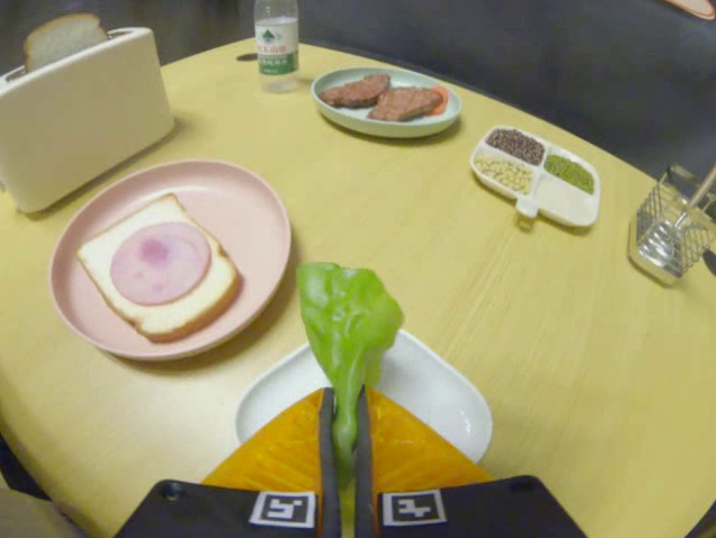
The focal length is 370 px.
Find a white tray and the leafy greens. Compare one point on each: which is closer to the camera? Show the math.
White tray: at (442, 392), depth ≈ 22.4 cm
Leafy greens: at (349, 325), depth ≈ 14.4 cm
Depths: 14.4 < 22.4
Answer: leafy greens
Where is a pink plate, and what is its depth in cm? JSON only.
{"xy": [218, 201], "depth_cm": 32.6}
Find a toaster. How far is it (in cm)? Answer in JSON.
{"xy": [72, 117], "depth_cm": 27.3}
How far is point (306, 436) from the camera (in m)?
0.106
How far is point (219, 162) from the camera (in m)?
0.325
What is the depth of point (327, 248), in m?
0.316
